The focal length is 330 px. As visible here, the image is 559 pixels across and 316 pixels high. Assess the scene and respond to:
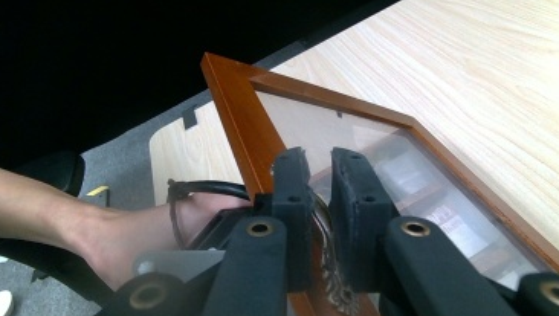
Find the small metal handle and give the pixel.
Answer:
(324,231)

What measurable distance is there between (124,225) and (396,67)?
1.206ft

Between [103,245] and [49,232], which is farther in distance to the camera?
[49,232]

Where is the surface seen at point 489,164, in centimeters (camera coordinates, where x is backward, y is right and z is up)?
(-30.2, 19.5, -0.6)

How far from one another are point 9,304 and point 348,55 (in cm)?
171.9

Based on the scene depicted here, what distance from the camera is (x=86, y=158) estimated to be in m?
1.972

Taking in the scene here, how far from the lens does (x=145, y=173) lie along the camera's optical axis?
167.6 cm

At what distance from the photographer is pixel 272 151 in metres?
0.162

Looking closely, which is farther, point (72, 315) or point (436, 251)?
point (72, 315)

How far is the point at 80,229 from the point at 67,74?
751mm

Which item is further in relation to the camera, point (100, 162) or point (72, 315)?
point (100, 162)

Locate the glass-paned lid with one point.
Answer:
[332,136]

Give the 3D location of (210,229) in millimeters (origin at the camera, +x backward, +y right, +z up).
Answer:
(-182, -38, -39)

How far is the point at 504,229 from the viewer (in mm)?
231

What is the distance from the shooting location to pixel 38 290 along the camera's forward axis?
1423mm

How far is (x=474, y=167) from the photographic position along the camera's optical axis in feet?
1.000

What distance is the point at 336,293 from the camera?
0.094m

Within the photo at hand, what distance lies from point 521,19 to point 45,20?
872mm

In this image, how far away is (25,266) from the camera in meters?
1.552
